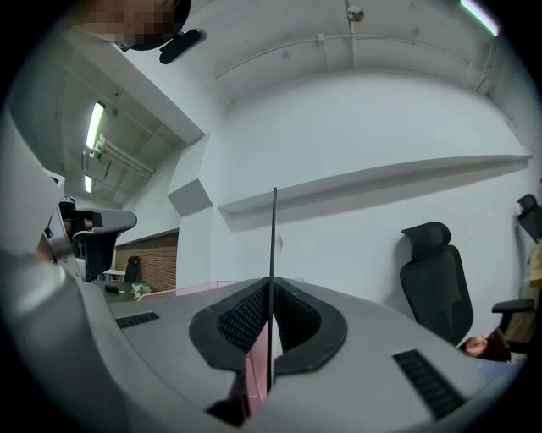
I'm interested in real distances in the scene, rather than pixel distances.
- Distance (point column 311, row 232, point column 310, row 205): 18 cm.
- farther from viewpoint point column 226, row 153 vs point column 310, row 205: Point column 226, row 153.
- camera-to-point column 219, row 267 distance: 74 cm.
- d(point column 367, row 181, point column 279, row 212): 60 cm.
